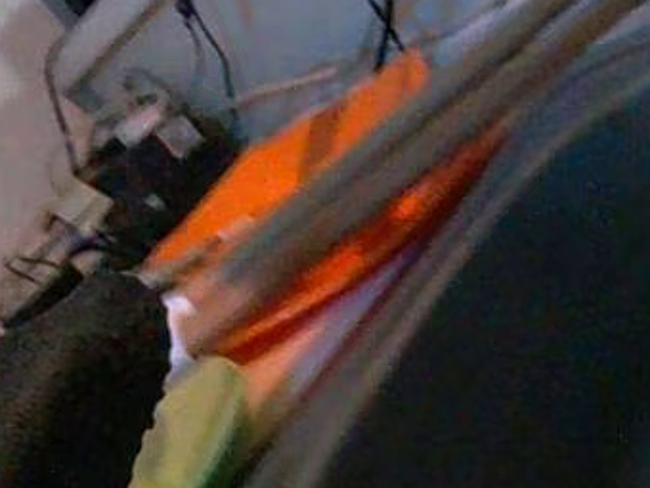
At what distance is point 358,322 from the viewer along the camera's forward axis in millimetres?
347

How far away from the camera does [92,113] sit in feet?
3.06

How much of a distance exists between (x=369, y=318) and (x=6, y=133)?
681 mm

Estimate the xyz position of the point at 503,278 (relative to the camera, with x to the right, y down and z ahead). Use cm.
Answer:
(8.2, 1.6, 34.8)

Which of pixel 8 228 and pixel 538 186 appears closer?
pixel 538 186

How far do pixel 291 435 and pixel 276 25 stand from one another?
0.43 metres

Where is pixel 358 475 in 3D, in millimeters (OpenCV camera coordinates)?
(12, 85, 280)

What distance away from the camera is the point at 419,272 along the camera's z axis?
0.35 meters

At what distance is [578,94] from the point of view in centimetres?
39.8

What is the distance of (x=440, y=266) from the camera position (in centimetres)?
34.5

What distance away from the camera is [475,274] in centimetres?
34.2

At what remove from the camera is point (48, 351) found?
0.254ft

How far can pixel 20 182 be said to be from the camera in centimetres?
88.7

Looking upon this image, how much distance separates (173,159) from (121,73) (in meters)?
0.17

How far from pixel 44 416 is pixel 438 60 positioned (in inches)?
20.46

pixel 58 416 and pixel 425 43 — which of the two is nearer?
pixel 58 416

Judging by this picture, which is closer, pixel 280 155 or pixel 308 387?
pixel 308 387
